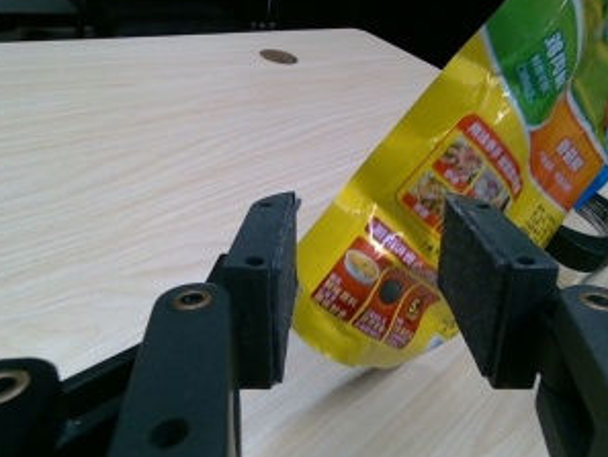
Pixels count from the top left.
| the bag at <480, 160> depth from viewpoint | 15.0 centimetres |
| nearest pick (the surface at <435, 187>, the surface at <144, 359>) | the surface at <144, 359> |
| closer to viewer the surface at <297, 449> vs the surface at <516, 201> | the surface at <516, 201> |
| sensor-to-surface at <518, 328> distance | 7.4 centimetres |
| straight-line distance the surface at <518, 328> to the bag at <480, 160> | 8.9 centimetres |
